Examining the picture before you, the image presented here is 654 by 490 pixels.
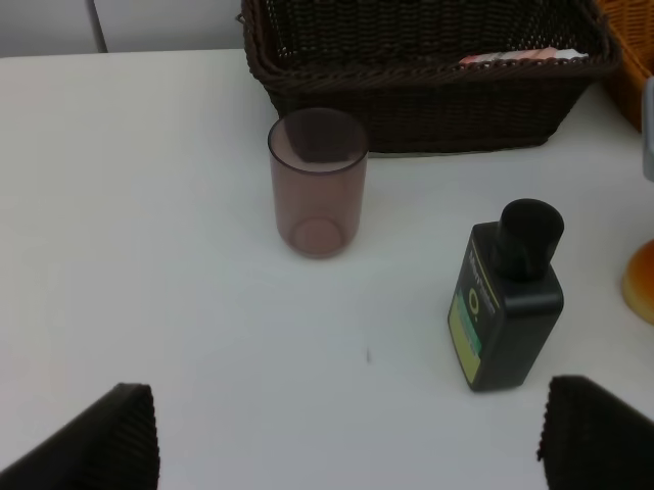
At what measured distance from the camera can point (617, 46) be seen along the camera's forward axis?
493mm

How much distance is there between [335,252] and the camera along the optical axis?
0.473m

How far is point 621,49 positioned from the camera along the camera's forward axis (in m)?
0.496

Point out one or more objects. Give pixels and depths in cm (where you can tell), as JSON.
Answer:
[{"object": "cup", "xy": [318, 181], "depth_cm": 40.2}, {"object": "orange", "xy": [641, 281]}, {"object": "dark basket", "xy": [429, 107], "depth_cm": 49.5}]

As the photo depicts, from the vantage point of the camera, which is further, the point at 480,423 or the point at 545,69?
the point at 545,69

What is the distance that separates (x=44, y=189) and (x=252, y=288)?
19.9 cm

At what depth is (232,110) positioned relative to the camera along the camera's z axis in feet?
1.906

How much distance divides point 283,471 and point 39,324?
0.649 ft

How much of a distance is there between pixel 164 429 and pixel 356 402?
120 millimetres

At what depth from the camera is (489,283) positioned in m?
0.345

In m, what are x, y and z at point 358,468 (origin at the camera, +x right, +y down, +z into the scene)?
(0.016, 0.131, 0.372)

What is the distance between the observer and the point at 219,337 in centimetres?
42.6

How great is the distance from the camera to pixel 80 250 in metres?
0.469

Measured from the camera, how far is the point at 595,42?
51.7cm

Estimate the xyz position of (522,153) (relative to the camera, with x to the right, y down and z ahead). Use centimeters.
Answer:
(17.1, -8.5, 55.8)

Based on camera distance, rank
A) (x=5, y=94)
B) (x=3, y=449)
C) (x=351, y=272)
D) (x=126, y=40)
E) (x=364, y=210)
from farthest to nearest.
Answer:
(x=126, y=40), (x=5, y=94), (x=364, y=210), (x=351, y=272), (x=3, y=449)

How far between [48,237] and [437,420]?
317 millimetres

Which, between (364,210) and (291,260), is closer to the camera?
(291,260)
